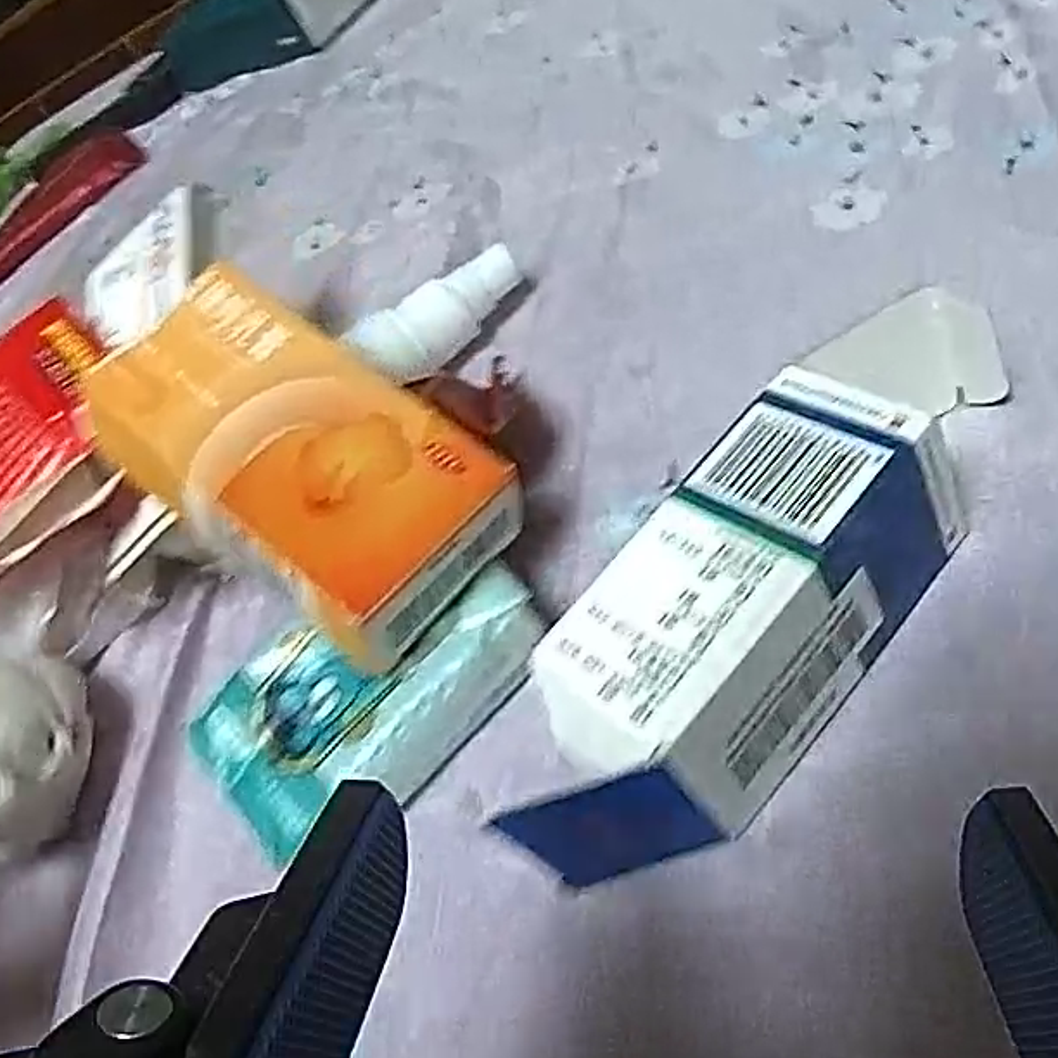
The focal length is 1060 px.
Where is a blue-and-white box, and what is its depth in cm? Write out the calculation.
Position in the image: (771, 574)
Edges: (546, 859), (897, 405)
Size in pixels = sqrt((897 - 546)^2 + (859 - 405)^2) = 574 px
True size ≈ 9.9 cm
Distance = focal length * true size / size in pixels = 1060 * 9.9 / 574 = 18.3 cm
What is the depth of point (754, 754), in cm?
17.5
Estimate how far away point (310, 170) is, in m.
0.454
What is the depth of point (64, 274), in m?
0.522
